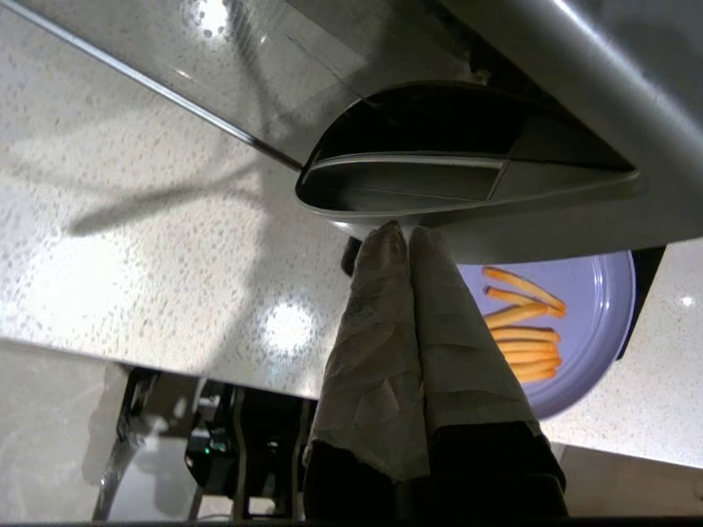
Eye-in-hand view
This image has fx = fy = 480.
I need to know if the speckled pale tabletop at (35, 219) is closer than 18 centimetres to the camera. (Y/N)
N.

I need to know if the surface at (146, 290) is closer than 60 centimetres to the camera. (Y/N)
Y.

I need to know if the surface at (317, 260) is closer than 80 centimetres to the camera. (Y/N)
Y.

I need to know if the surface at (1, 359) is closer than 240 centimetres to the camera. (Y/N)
Y.

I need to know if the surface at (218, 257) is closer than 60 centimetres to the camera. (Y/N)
Y.

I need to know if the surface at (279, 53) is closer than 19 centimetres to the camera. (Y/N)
N.

